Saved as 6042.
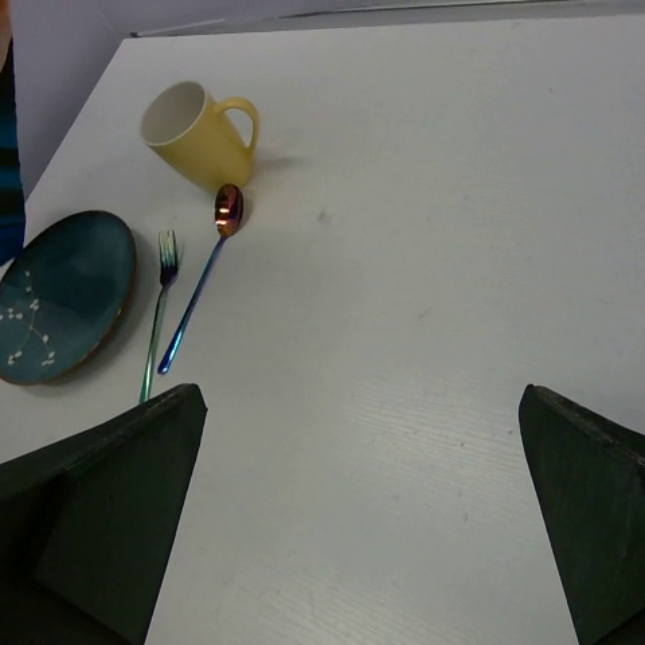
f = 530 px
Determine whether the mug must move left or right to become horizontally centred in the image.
right
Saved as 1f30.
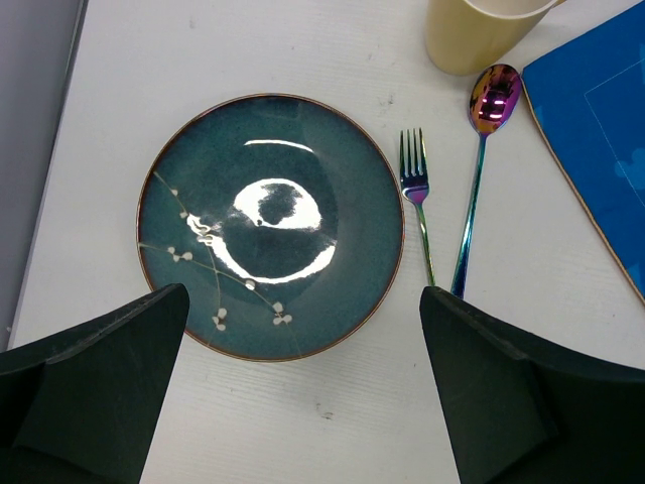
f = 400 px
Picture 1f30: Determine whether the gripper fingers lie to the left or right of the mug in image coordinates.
left
